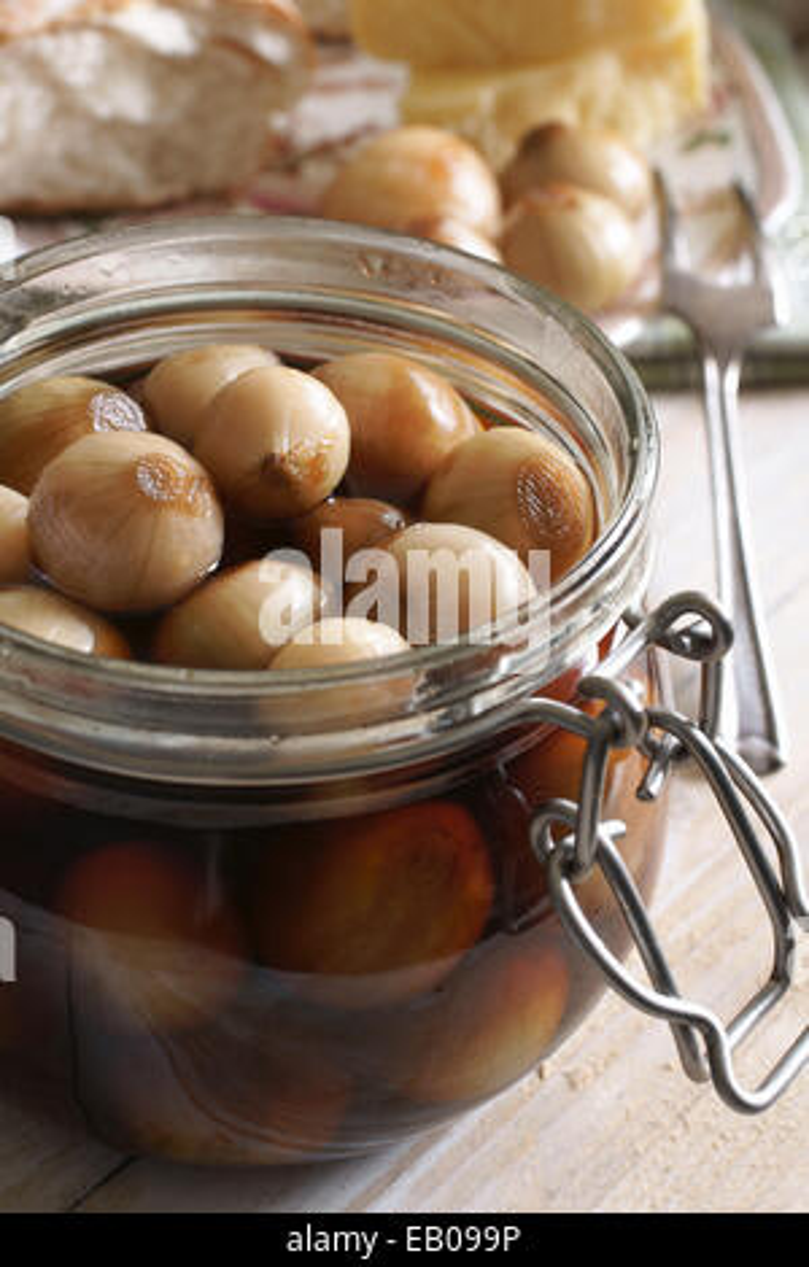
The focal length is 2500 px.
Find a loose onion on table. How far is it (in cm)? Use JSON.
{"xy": [416, 181], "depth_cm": 50.9}
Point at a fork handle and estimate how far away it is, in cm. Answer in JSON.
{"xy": [737, 575], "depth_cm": 44.6}
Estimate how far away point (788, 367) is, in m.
0.51
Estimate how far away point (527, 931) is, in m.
0.33
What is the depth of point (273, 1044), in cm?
33.0
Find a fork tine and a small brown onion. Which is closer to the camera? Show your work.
Fork tine: at (764, 257), depth ≈ 52.5 cm
Small brown onion: at (125, 524), depth ≈ 33.0 cm
Depths: 33.0 < 52.5
Closer to the camera: small brown onion
